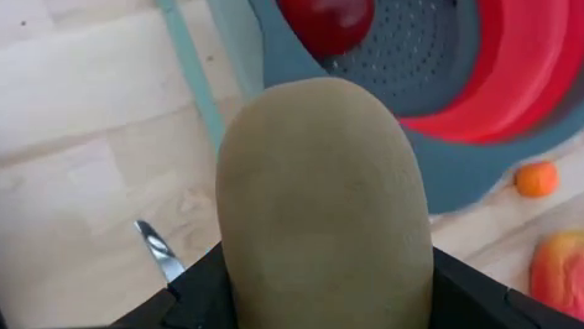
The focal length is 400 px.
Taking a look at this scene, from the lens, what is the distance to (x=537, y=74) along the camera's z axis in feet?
0.703

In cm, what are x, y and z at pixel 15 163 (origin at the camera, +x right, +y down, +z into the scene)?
(-22.0, 0.0, 31.4)

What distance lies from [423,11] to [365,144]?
8.10 inches

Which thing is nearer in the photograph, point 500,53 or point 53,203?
point 500,53

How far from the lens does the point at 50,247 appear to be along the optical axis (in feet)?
1.026

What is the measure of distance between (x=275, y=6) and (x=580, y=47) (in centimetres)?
16.4

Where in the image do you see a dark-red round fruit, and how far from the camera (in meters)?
(324, 0), 0.193 meters

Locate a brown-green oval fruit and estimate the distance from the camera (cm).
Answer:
(324, 240), 7.3 cm

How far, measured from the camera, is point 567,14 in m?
0.216

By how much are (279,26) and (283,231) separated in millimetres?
91

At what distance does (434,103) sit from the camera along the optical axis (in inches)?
9.43

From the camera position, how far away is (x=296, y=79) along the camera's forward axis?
142 millimetres

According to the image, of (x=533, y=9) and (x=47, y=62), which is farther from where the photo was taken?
(x=47, y=62)

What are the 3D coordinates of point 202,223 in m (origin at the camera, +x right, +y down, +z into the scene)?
(-0.079, 0.052, 0.347)

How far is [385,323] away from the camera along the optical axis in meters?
0.075

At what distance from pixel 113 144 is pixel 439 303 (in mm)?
317

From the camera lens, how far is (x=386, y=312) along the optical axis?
0.244 ft

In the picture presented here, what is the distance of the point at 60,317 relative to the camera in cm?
30.8

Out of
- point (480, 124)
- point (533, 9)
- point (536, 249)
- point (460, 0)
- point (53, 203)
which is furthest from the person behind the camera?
point (536, 249)
